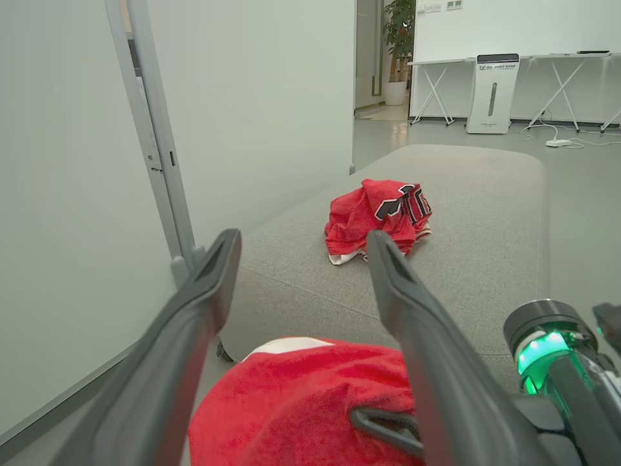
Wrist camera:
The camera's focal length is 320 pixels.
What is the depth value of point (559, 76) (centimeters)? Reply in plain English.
From the viewpoint of this photo, point (559, 76) is 264.5 cm away.

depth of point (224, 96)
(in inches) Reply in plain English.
The camera is separated from point (224, 96) by 32.1 in.

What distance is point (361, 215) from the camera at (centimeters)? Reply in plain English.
Measured from the camera, point (361, 215) is 49.7 cm away.

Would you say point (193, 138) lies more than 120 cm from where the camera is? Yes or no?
No

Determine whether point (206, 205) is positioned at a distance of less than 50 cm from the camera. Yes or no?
No

